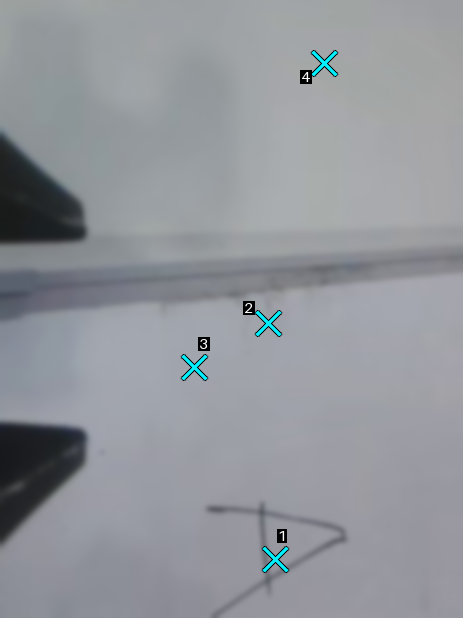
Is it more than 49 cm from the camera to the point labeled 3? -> No.
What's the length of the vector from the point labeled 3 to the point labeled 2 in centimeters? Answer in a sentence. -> From the point labeled 3 to the point labeled 2 it is 5.5 cm.
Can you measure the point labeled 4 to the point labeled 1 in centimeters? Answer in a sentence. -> The real-world distance between the point labeled 4 and the point labeled 1 is approximately 28.2 cm.
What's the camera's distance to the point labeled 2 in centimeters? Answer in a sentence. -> The point labeled 2 lies at roughly 40.0 cm from the camera.
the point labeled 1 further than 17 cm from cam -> Yes.
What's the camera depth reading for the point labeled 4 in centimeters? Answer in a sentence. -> In this image, the depth of the point labeled 4 is roughly 44.0 cm.
